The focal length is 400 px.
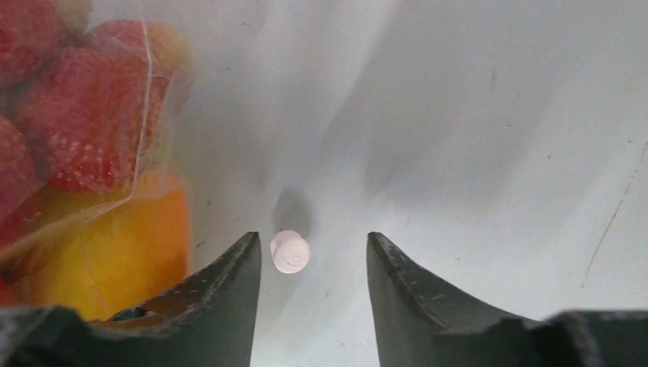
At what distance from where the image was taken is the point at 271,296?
0.168 metres

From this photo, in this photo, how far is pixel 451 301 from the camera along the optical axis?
8.3 cm

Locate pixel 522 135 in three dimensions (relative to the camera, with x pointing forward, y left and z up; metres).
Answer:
(0.160, -0.080, 0.019)

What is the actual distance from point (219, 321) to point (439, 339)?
0.045 metres

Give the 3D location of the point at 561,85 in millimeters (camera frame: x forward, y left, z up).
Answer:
(158, -94, 39)

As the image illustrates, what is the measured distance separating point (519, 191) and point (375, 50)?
0.081 meters

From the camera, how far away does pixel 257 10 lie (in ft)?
0.542

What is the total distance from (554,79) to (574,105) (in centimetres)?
1.3

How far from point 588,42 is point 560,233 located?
0.249 feet

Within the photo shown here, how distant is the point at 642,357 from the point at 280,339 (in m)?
0.153

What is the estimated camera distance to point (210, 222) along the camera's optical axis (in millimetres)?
169

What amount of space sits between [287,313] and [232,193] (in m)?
0.057

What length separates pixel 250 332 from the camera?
0.120m

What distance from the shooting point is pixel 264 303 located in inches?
6.62

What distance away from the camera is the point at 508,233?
6.33 inches

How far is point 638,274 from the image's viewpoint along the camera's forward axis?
0.158m

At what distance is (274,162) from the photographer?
6.55 inches

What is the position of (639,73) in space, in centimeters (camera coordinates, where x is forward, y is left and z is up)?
(15.6, -12.3, 4.3)
